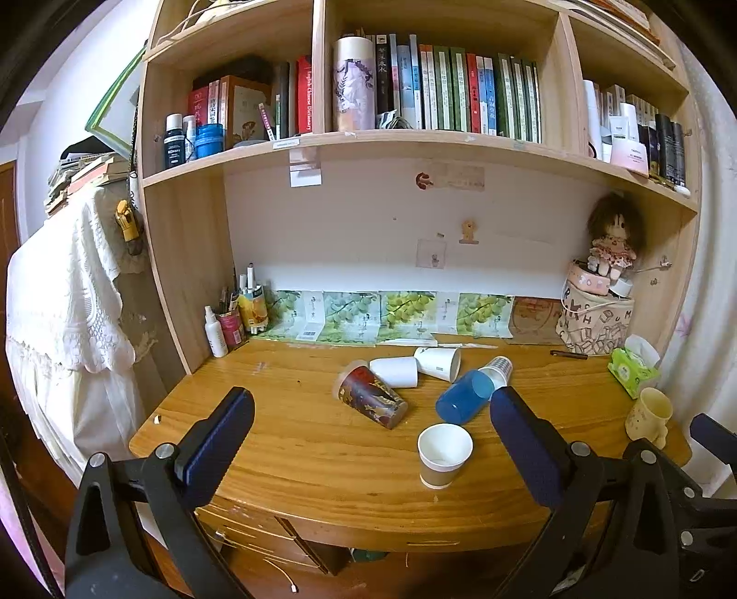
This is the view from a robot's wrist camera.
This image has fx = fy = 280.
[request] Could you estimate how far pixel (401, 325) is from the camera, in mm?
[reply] 772 mm
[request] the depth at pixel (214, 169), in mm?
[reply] 445 mm
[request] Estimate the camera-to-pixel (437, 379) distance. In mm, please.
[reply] 563 mm
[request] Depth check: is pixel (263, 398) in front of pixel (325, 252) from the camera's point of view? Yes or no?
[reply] yes
